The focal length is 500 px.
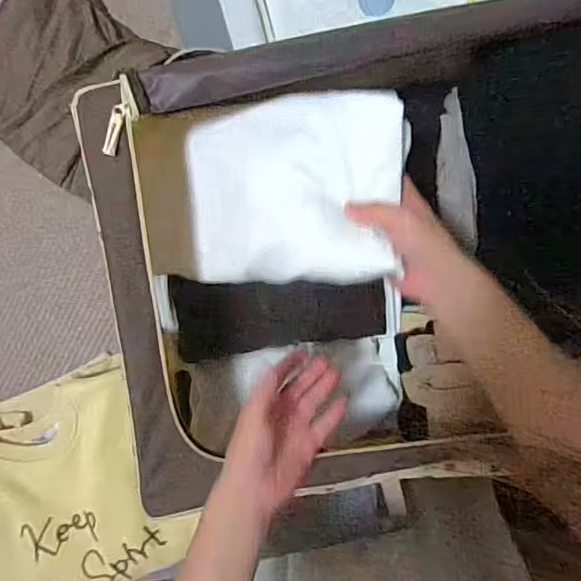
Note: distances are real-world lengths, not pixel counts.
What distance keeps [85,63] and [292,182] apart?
36.5 cm

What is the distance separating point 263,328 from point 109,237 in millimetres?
255

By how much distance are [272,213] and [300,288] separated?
18.4 cm

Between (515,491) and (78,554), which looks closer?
(515,491)

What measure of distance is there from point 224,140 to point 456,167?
0.868 feet

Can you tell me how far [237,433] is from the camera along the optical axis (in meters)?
0.42

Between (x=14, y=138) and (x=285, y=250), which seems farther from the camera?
(x=14, y=138)

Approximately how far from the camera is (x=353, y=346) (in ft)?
2.04

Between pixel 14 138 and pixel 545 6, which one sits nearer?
pixel 545 6

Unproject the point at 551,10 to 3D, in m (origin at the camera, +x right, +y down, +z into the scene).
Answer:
(0.217, -0.236, 0.427)

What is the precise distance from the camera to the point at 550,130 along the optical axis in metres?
0.47

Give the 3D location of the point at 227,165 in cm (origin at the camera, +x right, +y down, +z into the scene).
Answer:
(-6.2, -12.2, 47.6)

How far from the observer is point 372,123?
40.4 centimetres

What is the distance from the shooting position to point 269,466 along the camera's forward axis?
427 millimetres

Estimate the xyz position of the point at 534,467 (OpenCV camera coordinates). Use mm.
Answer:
(209, 152, 465)

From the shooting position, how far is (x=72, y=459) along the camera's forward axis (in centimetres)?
67.7

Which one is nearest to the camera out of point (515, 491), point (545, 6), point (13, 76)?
point (545, 6)

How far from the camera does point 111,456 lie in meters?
0.67

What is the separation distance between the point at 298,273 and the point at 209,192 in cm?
13.1

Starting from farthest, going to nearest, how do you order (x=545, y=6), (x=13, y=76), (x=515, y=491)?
1. (x=13, y=76)
2. (x=515, y=491)
3. (x=545, y=6)

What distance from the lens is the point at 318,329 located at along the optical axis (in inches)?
24.66

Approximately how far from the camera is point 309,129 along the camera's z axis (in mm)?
421

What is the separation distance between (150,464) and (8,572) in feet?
1.22
